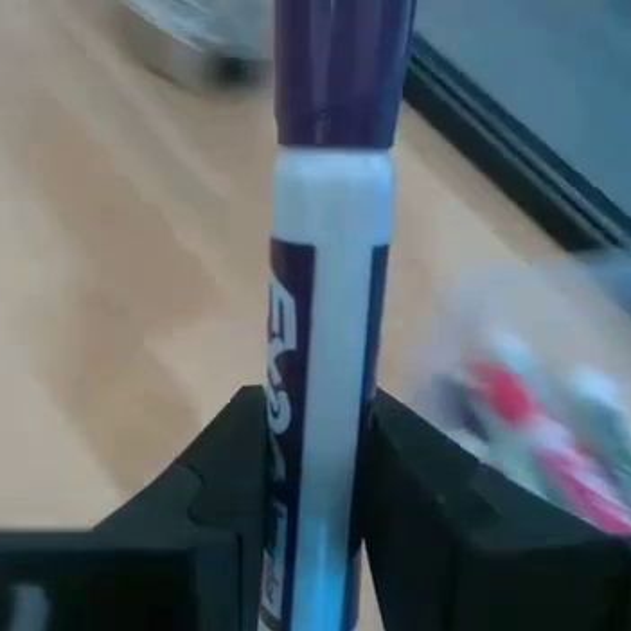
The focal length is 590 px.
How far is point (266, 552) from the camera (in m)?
0.089
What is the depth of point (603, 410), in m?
0.258
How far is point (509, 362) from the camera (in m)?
0.275
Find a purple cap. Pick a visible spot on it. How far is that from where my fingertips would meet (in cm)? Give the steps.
Where the fingertips would meet: at (313, 422), depth ≈ 10.9 cm
Purple cap: at (342, 72), depth ≈ 7.0 cm
Forward = object depth - fingertip depth = 7.0 - 10.9 = -3.9 cm
Right of the fingertips ≈ 0.0 cm
Down from the fingertips ≈ -4.8 cm
Distance = sqrt(forward^2 + right^2 + down^2) = sqrt((-3.9)^2 + 0.0^2 + (-4.8)^2) = 6.2 cm
